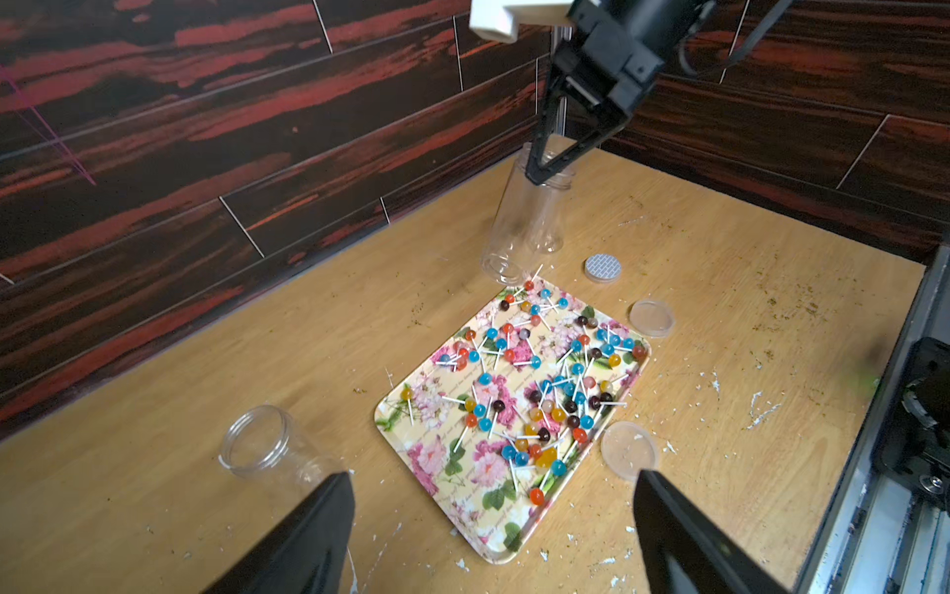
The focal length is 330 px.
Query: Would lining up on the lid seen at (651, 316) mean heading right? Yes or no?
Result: Yes
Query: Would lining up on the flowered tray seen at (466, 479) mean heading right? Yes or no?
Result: No
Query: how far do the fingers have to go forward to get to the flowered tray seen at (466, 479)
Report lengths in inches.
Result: 6.6 inches
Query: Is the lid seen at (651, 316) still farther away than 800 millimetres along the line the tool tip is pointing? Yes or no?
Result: No
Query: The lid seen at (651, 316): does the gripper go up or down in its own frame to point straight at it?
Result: Down
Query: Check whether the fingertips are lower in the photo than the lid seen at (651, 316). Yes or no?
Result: Yes
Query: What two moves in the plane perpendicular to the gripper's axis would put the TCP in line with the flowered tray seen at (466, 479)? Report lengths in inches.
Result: 0.8 inches to the left, then 8.8 inches down
